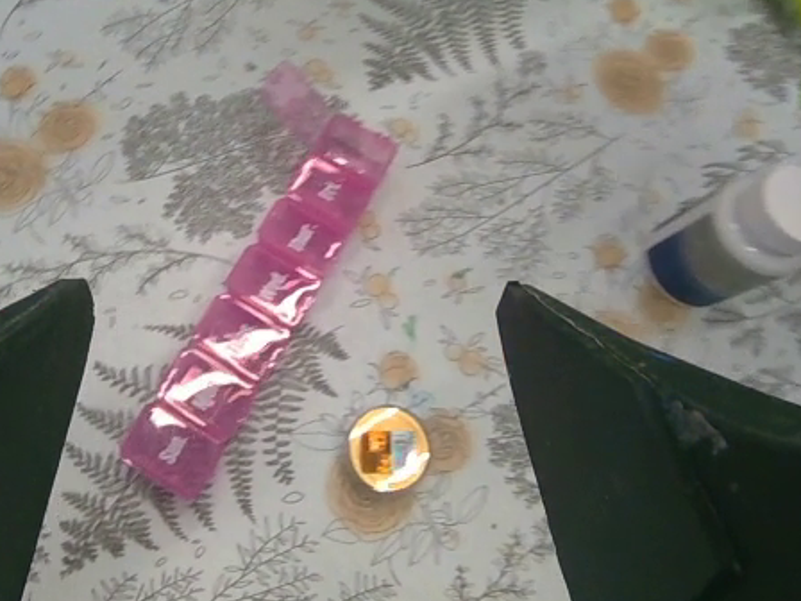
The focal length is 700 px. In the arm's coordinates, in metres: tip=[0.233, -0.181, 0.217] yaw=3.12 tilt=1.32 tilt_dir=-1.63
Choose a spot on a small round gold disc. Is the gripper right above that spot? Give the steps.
Small round gold disc: pixel (388, 448)
Going straight down, the gripper lands at: (238, 425)
Gap right in the image ≈ 0.068 m
Gap up in the image ≈ -0.007 m
Image right, in the arm's axes = (cos(yaw), sin(yaw)) = (cos(3.12), sin(3.12)) = (-1.000, 0.022)
Image up, in the arm's axes = (-sin(yaw), cos(yaw)) = (-0.022, -1.000)
Move = gap right × image right + gap up × image up = 0.068 × (-1.000, 0.022) + (-0.007) × (-0.022, -1.000) = (-0.068, 0.008) m
Target = tip + move = (0.233, -0.181) + (-0.068, 0.008) = (0.165, -0.173) m
Length of the move = √((-0.068)² + 0.008²) = 0.068 m
Lined up (within 0.02 m)? 0.068 ≥ 0.02, so no
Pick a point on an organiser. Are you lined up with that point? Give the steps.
Organiser: pixel (263, 290)
Going straight down, the gripper lands at: (238, 425)
Gap right in the image ≈ 0.009 m
Gap up in the image ≈ 0.060 m
Image right, in the arm's axes = (cos(yaw), sin(yaw)) = (cos(3.12), sin(3.12)) = (-1.000, 0.022)
Image up, in the arm's axes = (-sin(yaw), cos(yaw)) = (-0.022, -1.000)
Move = gap right × image right + gap up × image up = 0.009 × (-1.000, 0.022) + 0.060 × (-0.022, -1.000) = (-0.010, -0.060) m
Target = tip + move = (0.233, -0.181) + (-0.010, -0.060) = (0.223, -0.241) m
Length of the move = √((-0.010)² + (-0.060)²) = 0.061 m
Lined up (within 0.02 m)? 0.061 ≥ 0.02, so no
